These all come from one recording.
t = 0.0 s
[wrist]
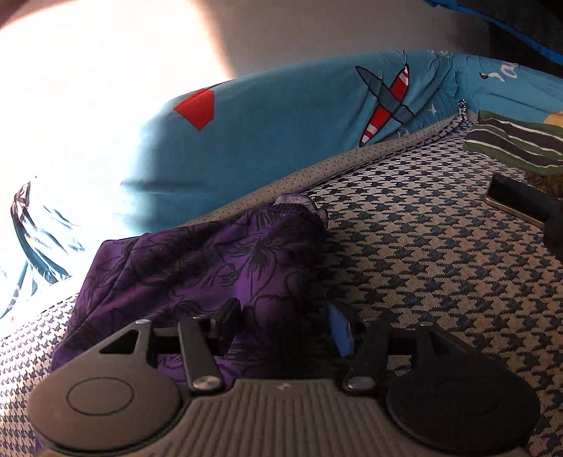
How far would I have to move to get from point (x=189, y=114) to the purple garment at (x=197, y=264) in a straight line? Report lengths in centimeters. 21.7 cm
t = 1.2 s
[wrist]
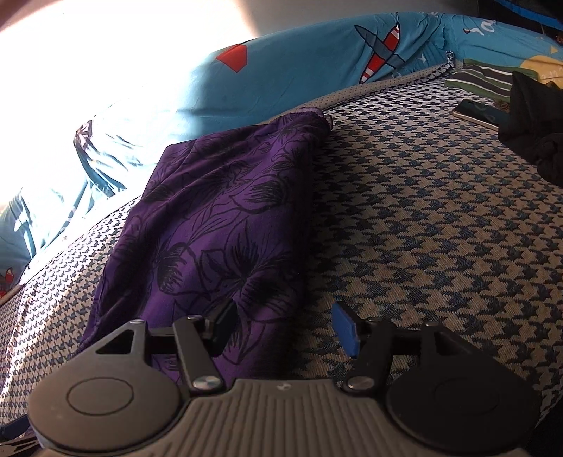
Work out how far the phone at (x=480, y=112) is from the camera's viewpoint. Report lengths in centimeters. 28.1 cm
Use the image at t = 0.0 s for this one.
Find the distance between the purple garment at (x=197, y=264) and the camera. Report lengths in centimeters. 22.3 cm
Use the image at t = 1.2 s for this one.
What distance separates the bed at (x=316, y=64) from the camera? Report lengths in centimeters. 41.6 cm
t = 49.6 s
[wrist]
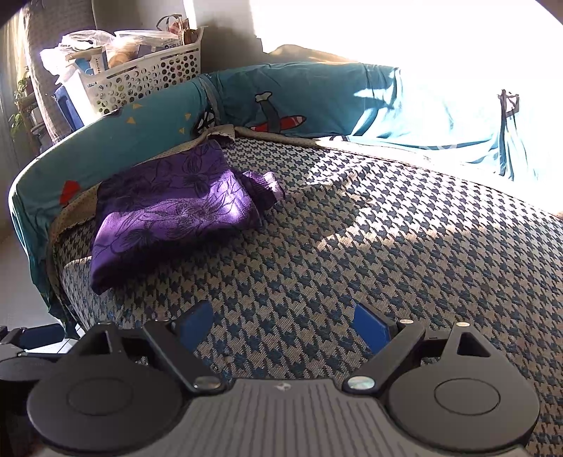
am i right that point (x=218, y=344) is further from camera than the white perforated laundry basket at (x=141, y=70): no
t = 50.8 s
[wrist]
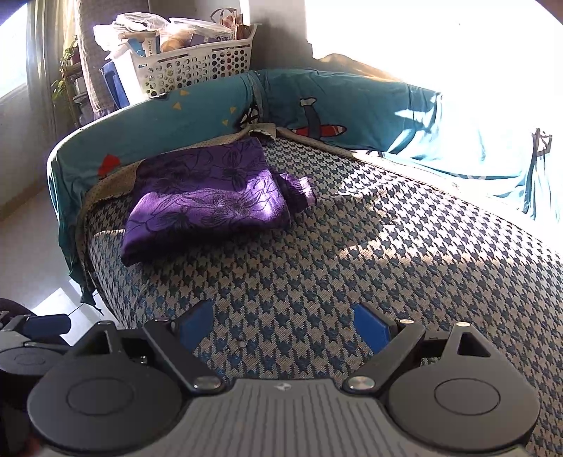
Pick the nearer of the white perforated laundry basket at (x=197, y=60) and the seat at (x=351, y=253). the seat
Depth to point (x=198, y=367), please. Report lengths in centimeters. 6.3 cm
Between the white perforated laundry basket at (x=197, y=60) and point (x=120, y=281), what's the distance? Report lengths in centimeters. 58.6 cm
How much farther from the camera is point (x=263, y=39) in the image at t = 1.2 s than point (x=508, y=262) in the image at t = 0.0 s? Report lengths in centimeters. 21.3 cm
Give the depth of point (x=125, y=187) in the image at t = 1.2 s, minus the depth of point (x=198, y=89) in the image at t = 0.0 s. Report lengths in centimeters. 8.2 cm
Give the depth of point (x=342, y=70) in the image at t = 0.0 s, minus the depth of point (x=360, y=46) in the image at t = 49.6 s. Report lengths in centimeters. -10.3 cm
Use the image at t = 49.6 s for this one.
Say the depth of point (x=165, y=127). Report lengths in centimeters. 54.3 cm
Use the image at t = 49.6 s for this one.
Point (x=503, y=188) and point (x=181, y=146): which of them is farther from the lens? point (x=181, y=146)
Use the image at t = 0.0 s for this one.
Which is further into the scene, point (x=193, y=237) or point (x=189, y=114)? point (x=189, y=114)
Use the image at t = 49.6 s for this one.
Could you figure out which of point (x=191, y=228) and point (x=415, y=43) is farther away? point (x=415, y=43)
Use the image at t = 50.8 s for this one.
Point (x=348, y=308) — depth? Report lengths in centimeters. 27.8 cm
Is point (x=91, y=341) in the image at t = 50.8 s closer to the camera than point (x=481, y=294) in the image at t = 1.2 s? yes
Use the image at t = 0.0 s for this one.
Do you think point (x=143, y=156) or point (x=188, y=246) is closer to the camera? point (x=188, y=246)
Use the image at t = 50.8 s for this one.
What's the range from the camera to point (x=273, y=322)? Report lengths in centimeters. 27.0 cm
